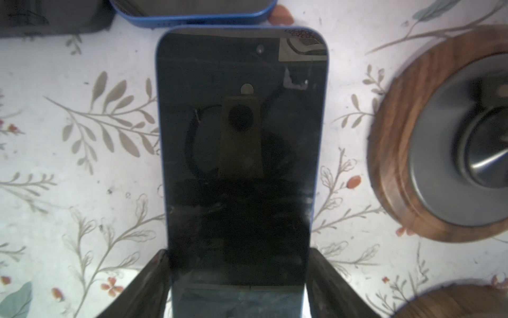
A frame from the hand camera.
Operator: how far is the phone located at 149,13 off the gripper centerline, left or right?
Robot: left 3.6 cm
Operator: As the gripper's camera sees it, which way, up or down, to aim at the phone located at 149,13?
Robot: up
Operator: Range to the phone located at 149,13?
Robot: 7.3 cm
